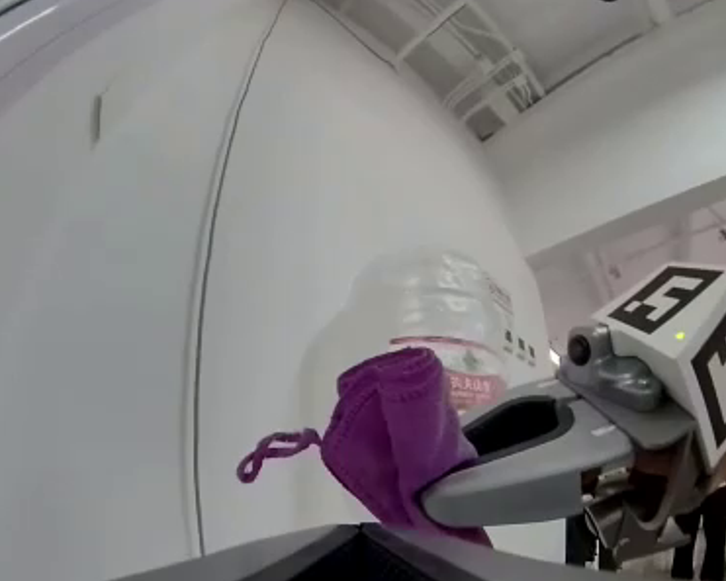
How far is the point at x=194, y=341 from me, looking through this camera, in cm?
Approximately 39.2 cm.
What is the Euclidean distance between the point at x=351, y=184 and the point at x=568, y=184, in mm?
Approximately 1599 mm.
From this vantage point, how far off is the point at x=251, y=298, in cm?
Approximately 48.2 cm.
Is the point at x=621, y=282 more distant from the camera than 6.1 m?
No.
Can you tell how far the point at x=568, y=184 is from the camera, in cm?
Approximately 166.2 cm.
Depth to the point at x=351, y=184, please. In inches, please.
Approximately 32.0 in.
